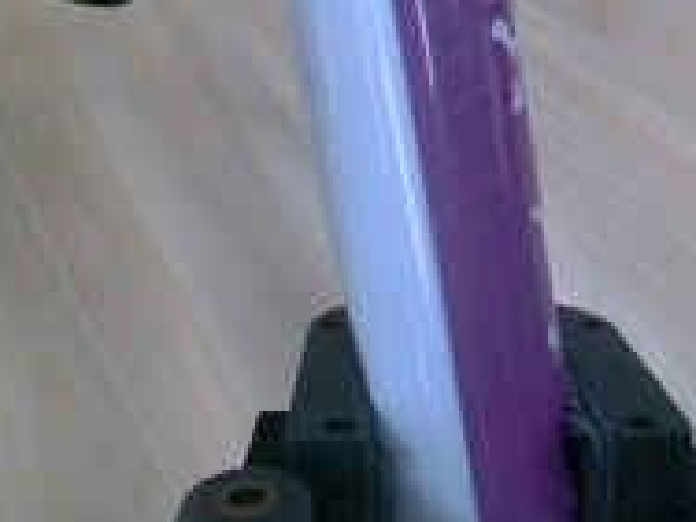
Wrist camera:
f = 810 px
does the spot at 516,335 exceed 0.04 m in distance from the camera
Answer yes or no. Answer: Yes.
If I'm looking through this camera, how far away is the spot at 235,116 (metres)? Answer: 0.224 m.
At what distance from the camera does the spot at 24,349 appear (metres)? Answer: 0.191 m.
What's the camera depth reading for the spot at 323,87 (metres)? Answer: 0.082 m.
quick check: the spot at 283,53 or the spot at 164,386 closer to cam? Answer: The spot at 164,386.
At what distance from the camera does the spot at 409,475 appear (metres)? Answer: 0.081 m.
